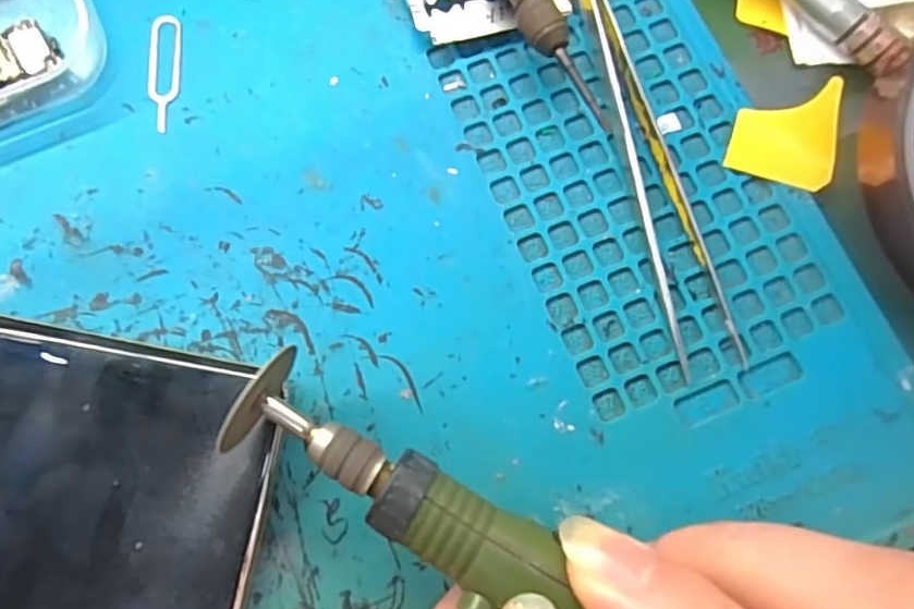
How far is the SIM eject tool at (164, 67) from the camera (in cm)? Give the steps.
Edge pixels: (167, 14), (162, 134)
Physical size across the line of sight: about 3.1 cm
Size in pixels = sqrt((167 - 162)^2 + (134 - 14)^2) = 120 px
Focal length: about 640 px
Depth = focal length * physical size / size in pixels = 640 * 3.1 / 120 = 16.5 cm
